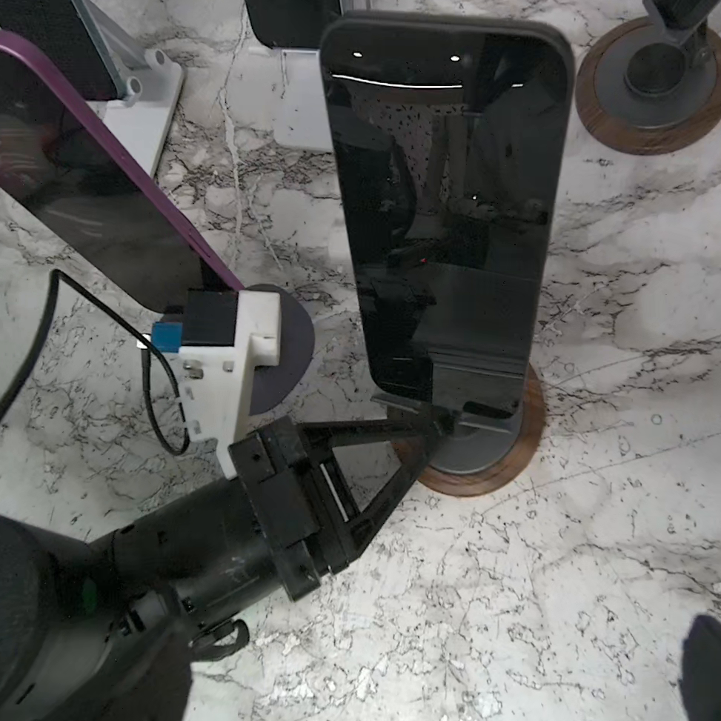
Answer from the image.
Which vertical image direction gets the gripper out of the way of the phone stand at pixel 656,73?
Down.
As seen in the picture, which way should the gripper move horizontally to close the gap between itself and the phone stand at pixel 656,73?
Right.
